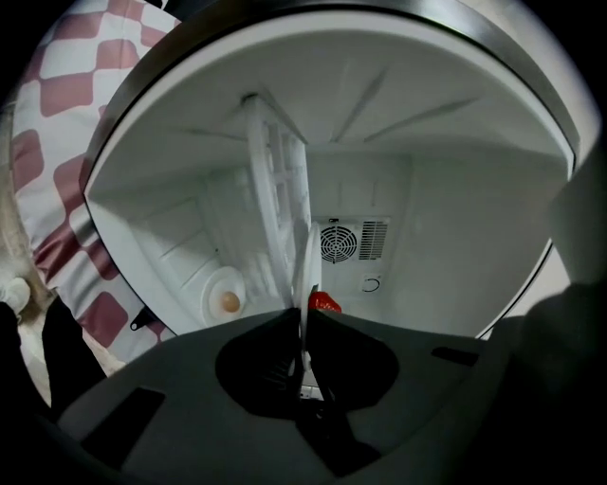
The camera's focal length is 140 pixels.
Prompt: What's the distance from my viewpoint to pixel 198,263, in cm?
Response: Looks like 22.6 cm.

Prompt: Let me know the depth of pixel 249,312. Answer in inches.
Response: I'd say 13.2 in.

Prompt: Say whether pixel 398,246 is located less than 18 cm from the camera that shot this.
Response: No.

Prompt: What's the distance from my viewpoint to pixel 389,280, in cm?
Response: The camera is 28.9 cm from pixel 389,280.

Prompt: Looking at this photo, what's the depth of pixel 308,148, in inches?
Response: 7.4 in, roughly.

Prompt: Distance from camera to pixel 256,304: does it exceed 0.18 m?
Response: Yes.

